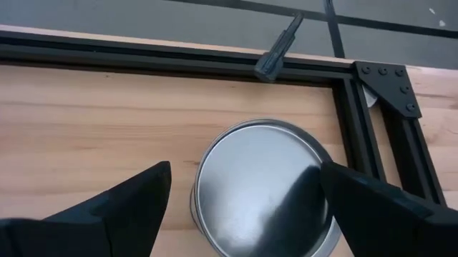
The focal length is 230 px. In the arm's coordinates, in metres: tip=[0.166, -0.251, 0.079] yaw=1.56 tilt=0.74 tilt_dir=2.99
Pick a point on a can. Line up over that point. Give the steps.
Can: pixel (261, 187)
Where the gripper would land: (248, 170)
Gap right in the image ≈ 0.006 m
Gap up in the image ≈ -0.008 m
Image right, in the arm's axes = (cos(yaw), sin(yaw)) = (cos(1.56), sin(1.56)) = (0.011, 1.000)
Image up, in the arm's axes = (-sin(yaw), cos(yaw)) = (-1.000, 0.011)
Move = gap right · image right + gap up · image up = 0.006 · (0.011, 1.000) + (-0.008) · (-1.000, 0.011) = (0.008, 0.006) m
New position = tip + move = (0.166, -0.251) + (0.008, 0.006) = (0.174, -0.245) m
Distance to move = √(0.008² + 0.006²) = 0.010 m
Lined up before moving (within 0.02 m)? 0.010 < 0.02, so yes
